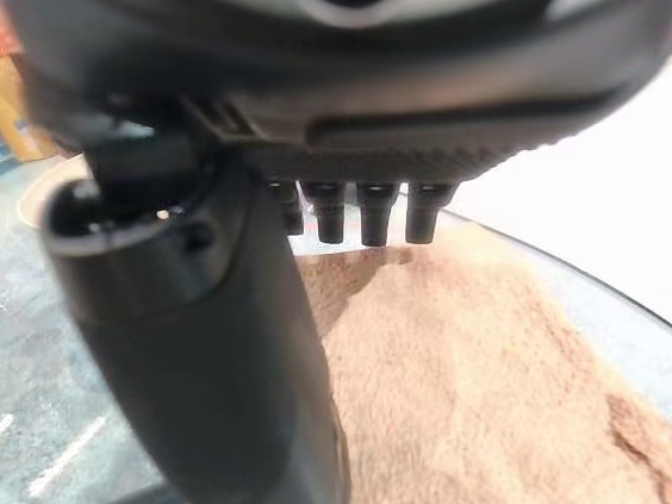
More than 30 millimetres between the camera and the surface at (100, 79)?
a: Yes
b: No
Answer: a
What depth would a depth sensor at the camera report for the surface at (279, 442)?
a: 73 millimetres
b: 157 millimetres
c: 34 millimetres
d: 16 millimetres
Answer: a
Distance from the surface at (243, 389) to the surface at (30, 48)?
a: 59 millimetres
b: 277 millimetres
c: 165 millimetres
d: 99 millimetres
Answer: a
Depth reading at the surface at (82, 2)?
a: 92 millimetres
b: 185 millimetres
c: 46 millimetres
Answer: c
Next, the distance between the surface at (495, 54) and the surface at (82, 2).
a: 52 millimetres
b: 18 millimetres
c: 36 millimetres
d: 25 millimetres
Answer: a
depth from camera for the surface at (243, 389)
a: 20 millimetres
b: 11 millimetres
c: 65 millimetres
d: 36 millimetres
Answer: c
Estimate, in the real 3D scene, the distance from the surface at (278, 491) to the surface at (100, 79).
a: 10 millimetres
b: 20 millimetres
c: 41 millimetres
d: 82 millimetres
Answer: d
Tell me: the surface at (30, 48) or the surface at (278, 491), which is nearer the camera?
a: the surface at (278, 491)
b: the surface at (30, 48)
Answer: b
